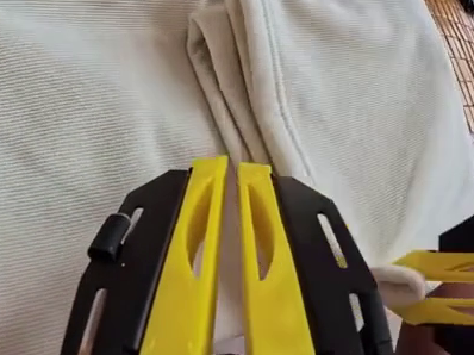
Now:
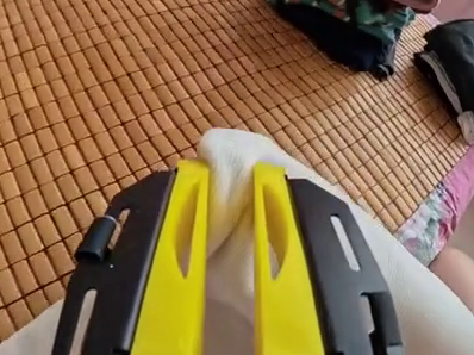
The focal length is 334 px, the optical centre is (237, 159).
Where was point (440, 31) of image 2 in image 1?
out of view
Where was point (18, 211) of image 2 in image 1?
out of view
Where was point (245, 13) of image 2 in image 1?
out of view
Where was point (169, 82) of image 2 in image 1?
out of view
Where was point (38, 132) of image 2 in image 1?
out of view
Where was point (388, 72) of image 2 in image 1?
out of view
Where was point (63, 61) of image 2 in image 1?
out of view
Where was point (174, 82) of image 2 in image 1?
out of view
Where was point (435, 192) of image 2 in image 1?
out of view
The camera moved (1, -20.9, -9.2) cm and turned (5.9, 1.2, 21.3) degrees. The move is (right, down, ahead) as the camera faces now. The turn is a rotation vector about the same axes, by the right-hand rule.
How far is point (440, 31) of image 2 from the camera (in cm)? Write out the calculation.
Match in image 1: out of view, so can't triangulate
Depth by eye ≈ 66.7 cm
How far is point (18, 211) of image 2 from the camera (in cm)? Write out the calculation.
Match in image 1: out of view, so can't triangulate
Depth by eye ≈ 34.4 cm
